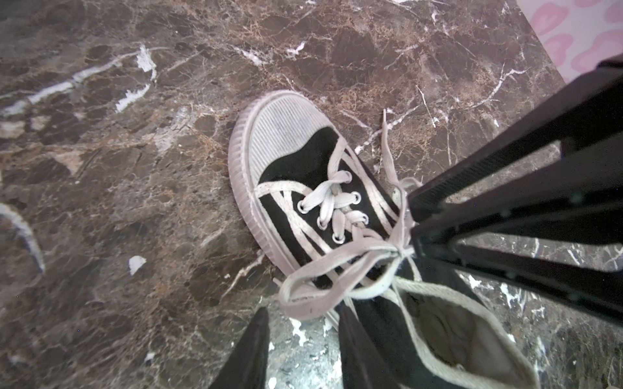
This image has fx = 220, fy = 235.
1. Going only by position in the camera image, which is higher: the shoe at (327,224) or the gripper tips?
In the camera image, the shoe at (327,224) appears higher than the gripper tips.
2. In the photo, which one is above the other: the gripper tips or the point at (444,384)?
The gripper tips appear above the point at (444,384) in the photo.
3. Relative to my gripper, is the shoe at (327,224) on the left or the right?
I'd say right.
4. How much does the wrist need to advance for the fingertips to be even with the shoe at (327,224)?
Around 59 millimeters to go.
